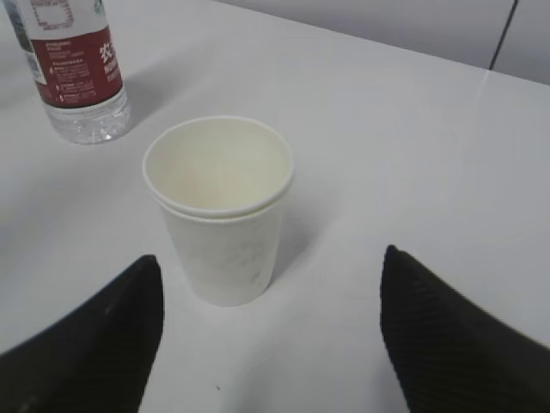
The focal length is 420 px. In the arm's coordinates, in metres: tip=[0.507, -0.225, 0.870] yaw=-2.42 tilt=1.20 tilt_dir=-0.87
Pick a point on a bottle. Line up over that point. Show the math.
Bottle: pixel (64, 34)
Where the gripper would land: (258, 411)
Offset right in the image ≈ -0.137 m
Offset up in the image ≈ 0.221 m
Image right, in the arm's axes = (cos(yaw), sin(yaw)) = (cos(-2.42), sin(-2.42)) = (-0.751, -0.661)
Image up, in the arm's axes = (-sin(yaw), cos(yaw)) = (0.661, -0.751)
Move = offset right * image right + offset up * image up = -0.137 * (-0.751, -0.661) + 0.221 * (0.661, -0.751) = (0.249, -0.075) m
Target = tip + move = (0.507, -0.225) + (0.249, -0.075) = (0.756, -0.300) m
Distance to move = sqrt(0.249^2 + (-0.075)^2) = 0.260 m
Already lined up (within 0.02 m)? 0.260 >= 0.02, so no
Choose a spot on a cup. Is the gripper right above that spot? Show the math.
Cup: pixel (218, 172)
Where the gripper would land: (258, 411)
Offset right in the image ≈ -0.025 m
Offset up in the image ≈ 0.110 m
Image right, in the arm's axes = (cos(yaw), sin(yaw)) = (cos(-2.42), sin(-2.42)) = (-0.751, -0.661)
Image up, in the arm's axes = (-sin(yaw), cos(yaw)) = (0.661, -0.751)
Move = offset right * image right + offset up * image up = -0.025 * (-0.751, -0.661) + 0.110 * (0.661, -0.751) = (0.091, -0.066) m
Target = tip + move = (0.507, -0.225) + (0.091, -0.066) = (0.598, -0.291) m
Distance to move = sqrt(0.091^2 + (-0.066)^2) = 0.112 m
Lined up (within 0.02 m)? 0.112 >= 0.02, so no
